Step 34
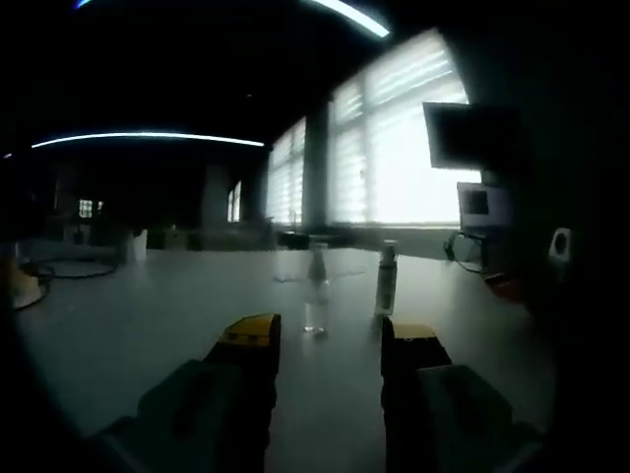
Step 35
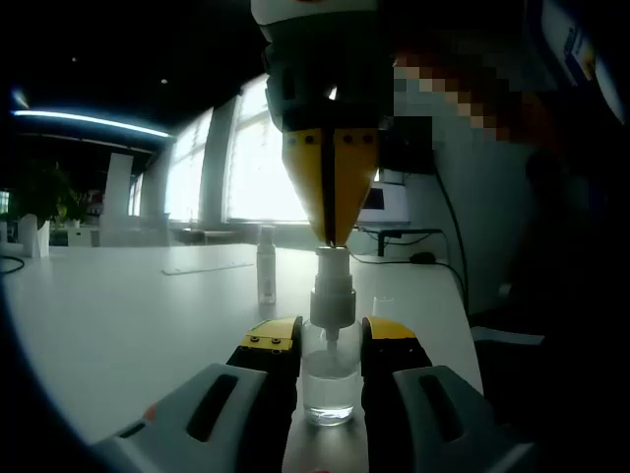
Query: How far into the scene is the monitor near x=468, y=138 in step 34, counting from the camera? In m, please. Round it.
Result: Around 0.76 m.
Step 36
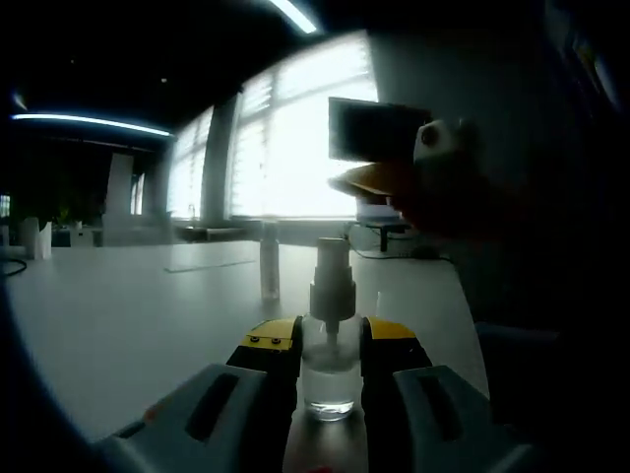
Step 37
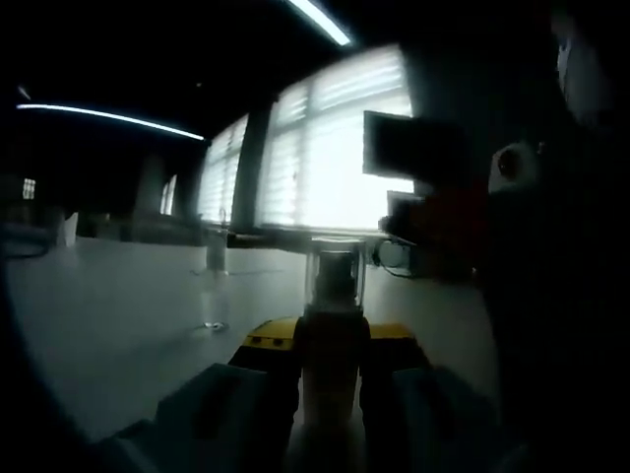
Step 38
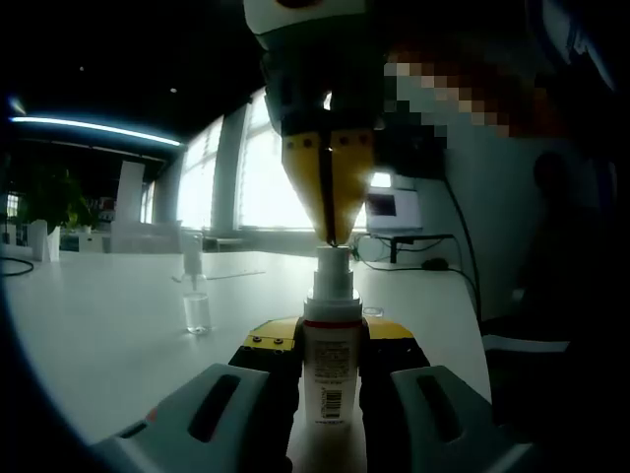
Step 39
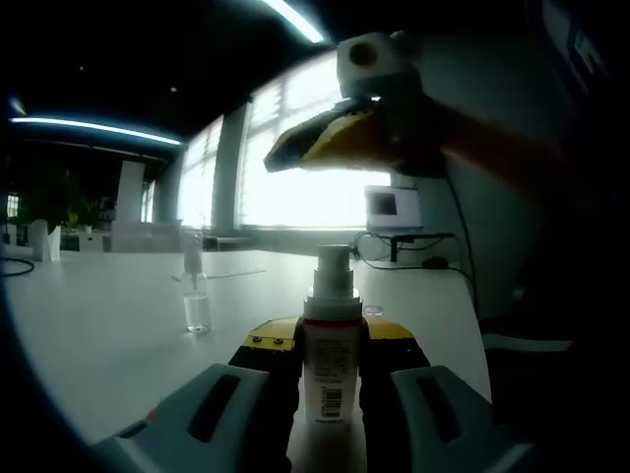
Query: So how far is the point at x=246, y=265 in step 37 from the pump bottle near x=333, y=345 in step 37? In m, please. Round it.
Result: It comes to 0.65 m.
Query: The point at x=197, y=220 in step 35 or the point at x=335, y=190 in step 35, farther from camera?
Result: The point at x=197, y=220 in step 35 is the farther one.
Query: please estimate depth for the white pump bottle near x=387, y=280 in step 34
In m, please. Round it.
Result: Maybe 0.30 m.
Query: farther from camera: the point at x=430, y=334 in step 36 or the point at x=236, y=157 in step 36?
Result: Looks like the point at x=236, y=157 in step 36.
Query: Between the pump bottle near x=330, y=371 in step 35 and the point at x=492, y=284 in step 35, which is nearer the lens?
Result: That would be the pump bottle near x=330, y=371 in step 35.
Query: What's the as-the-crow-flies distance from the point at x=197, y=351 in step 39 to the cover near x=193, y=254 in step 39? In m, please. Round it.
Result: Roughly 0.11 m in a straight line.
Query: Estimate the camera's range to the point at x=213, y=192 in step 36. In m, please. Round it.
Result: Roughly 2.38 m from the viewpoint.
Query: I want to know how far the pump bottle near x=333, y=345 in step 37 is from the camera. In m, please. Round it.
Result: The pump bottle near x=333, y=345 in step 37 sits about 0.09 m away.
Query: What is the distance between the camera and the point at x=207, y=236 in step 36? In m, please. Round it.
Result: Somewhere near 1.58 m.
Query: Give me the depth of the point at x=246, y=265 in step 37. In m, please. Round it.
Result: Close to 0.68 m.
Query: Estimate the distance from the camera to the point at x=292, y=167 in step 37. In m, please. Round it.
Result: Approximately 2.05 m.
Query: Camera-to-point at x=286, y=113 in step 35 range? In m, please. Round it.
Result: 0.10 m from the camera.
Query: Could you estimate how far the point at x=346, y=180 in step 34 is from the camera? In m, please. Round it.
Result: 2.23 m, roughly.
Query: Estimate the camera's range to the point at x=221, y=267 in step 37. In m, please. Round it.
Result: 0.22 m from the camera.
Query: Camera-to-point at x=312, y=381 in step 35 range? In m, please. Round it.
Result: 0.09 m from the camera.
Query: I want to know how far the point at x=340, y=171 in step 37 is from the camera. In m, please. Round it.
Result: 1.68 m or so.
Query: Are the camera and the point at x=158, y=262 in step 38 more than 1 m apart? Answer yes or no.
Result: No.
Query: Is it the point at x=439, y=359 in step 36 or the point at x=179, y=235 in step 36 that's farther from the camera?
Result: The point at x=179, y=235 in step 36, by depth.
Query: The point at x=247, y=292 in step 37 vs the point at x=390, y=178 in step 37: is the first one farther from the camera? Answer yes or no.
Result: No.
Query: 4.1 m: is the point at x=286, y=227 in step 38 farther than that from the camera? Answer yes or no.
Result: No.
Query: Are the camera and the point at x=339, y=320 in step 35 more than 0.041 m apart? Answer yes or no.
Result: Yes.
